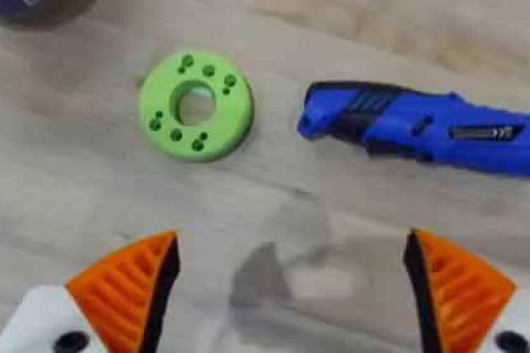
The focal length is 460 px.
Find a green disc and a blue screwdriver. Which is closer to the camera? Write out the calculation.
Green disc: pixel (192, 69), depth ≈ 36.6 cm
Blue screwdriver: pixel (430, 127), depth ≈ 32.5 cm
Comparison: 32.5 < 36.6
Answer: blue screwdriver
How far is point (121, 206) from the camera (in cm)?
38.4
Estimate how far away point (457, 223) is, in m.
0.36
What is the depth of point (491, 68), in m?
0.37
